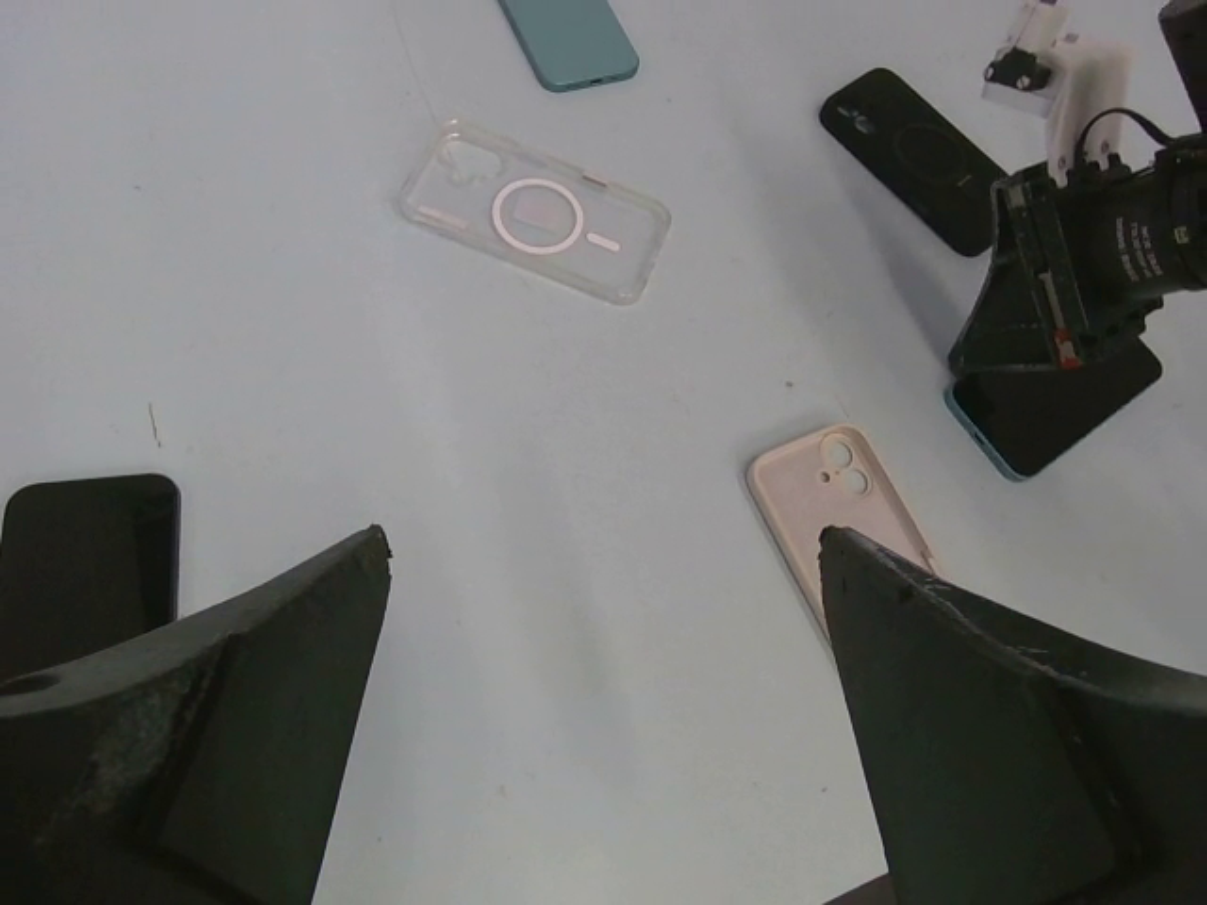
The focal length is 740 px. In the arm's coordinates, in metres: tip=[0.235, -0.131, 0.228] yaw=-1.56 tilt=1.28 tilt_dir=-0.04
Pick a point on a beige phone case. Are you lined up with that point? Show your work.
Beige phone case: pixel (819, 481)
Where the gripper would land if lowered straight down: (532, 672)
Gap right in the picture: about 0.156 m
Gap up in the picture: about 0.104 m
Picture right, in the arm's axes = (cos(yaw), sin(yaw)) = (cos(-1.56), sin(-1.56)) = (0.011, -1.000)
Picture up, in the arm's axes = (-sin(yaw), cos(yaw)) = (1.000, 0.011)
Move = gap right * picture right + gap up * picture up = 0.156 * (0.011, -1.000) + 0.104 * (1.000, 0.011) = (0.106, -0.155) m
Target = tip + move = (0.235, -0.131) + (0.106, -0.155) = (0.341, -0.286) m
Length of the move = sqrt(0.106^2 + (-0.155)^2) = 0.188 m
Lined up (within 0.02 m)? 0.188 >= 0.02, so no
